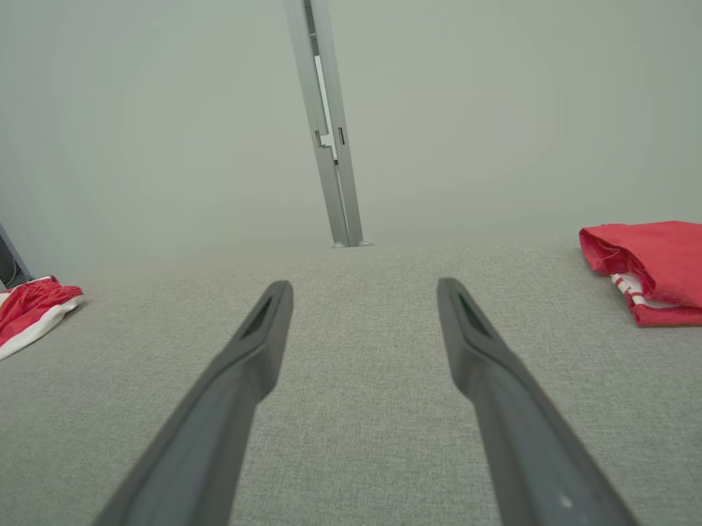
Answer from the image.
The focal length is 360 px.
Along the camera's viewing axis, point <533, 428> is 0.063 m out.
Measured from the camera, point <339, 59> is 0.700 m away.
Along the camera's viewing axis, point <142, 249> is 1.004 m out.
Measured from the camera, point <332, 371> is 0.293 m away.
Of point <192, 177> and point <443, 135>, the one sitting further away is point <192, 177>.
Measured in 3D, the distance from point <332, 371> to point <192, 177> is 0.748 m.
Between point <533, 428> and point <142, 249>, the distance is 1.127 m.
From the lens, point <24, 391> is about 0.342 m away.
